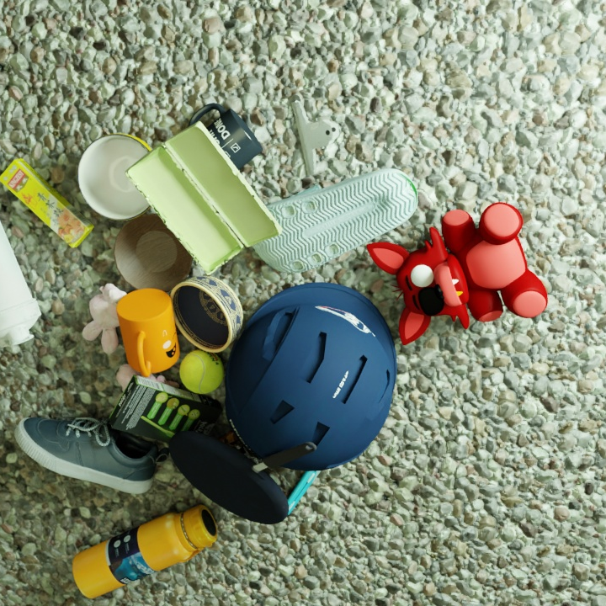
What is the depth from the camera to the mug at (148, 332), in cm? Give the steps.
Edges: (140, 288), (157, 373)
Actual size across the view: about 12.2 cm
Size in pixels = sqrt((157 - 140)^2 + (373 - 288)^2) = 87 px
Focal length: about 770 px
Depth = focal length * actual size / size in pixels = 770 * 12.2 / 87 = 108.0 cm
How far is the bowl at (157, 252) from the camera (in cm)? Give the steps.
Edges: (123, 224), (174, 286)
Actual size across the view: about 11.6 cm
Size in pixels = sqrt((174 - 123)^2 + (286 - 224)^2) = 80 px
Depth = focal length * actual size / size in pixels = 770 * 11.6 / 80 = 111.7 cm
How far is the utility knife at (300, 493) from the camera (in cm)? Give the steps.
Edges: (315, 471), (287, 512)
Actual size across the view: about 7.6 cm
Size in pixels = sqrt((315 - 287)^2 + (512 - 471)^2) = 50 px
Depth = focal length * actual size / size in pixels = 770 * 7.6 / 50 = 117.0 cm
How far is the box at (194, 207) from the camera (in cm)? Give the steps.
Edges: (158, 145), (239, 252)
Actual size across the view: about 17.8 cm
Size in pixels = sqrt((239 - 158)^2 + (252 - 145)^2) = 134 px
Depth = focal length * actual size / size in pixels = 770 * 17.8 / 134 = 102.3 cm
